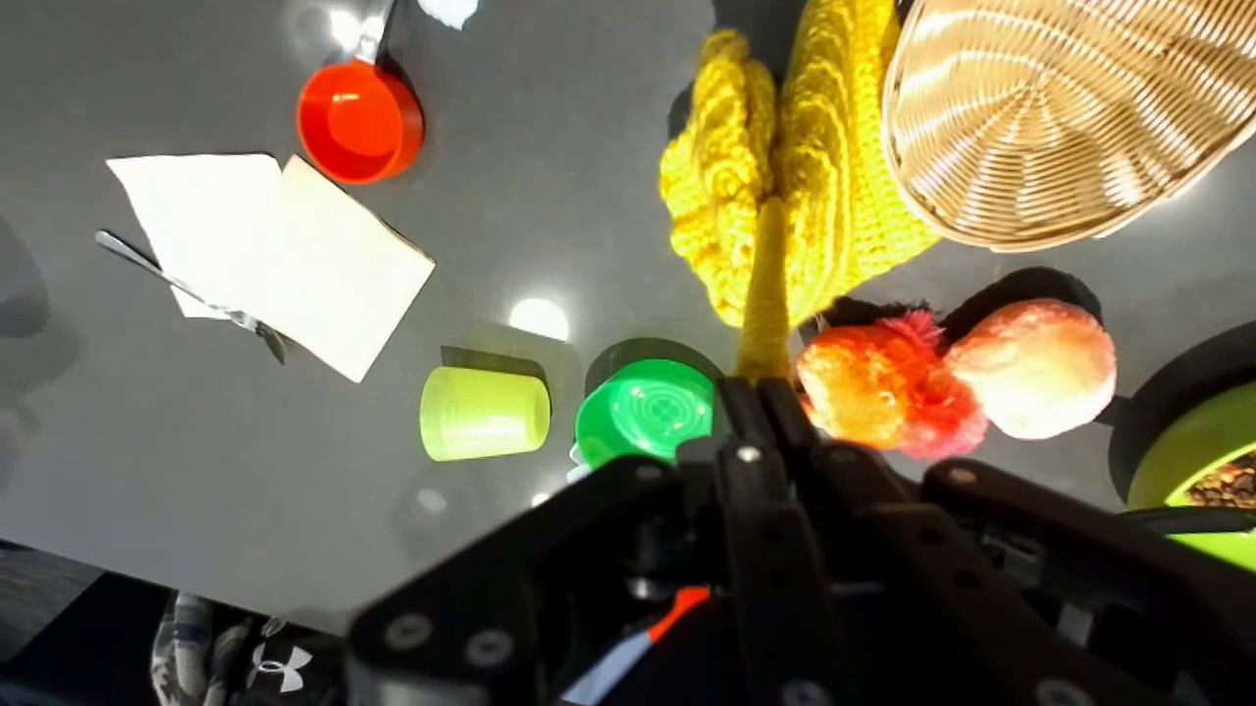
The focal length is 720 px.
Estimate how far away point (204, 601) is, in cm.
106.3
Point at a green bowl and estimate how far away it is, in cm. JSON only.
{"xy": [638, 412], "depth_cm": 56.9}
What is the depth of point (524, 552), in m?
0.099
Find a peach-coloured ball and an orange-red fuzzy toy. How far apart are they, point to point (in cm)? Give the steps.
Peach-coloured ball: at (1035, 367), depth ≈ 40.2 cm
Orange-red fuzzy toy: at (863, 386), depth ≈ 43.5 cm
Gap in the image plane ≈ 8.6 cm
Depth gap = 43.5 - 40.2 = 3.3 cm
Total distance = √(gap in the image plane² + depth gap²) = √(8.6² + 3.3²) = 9.2 cm
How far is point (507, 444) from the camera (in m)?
0.552
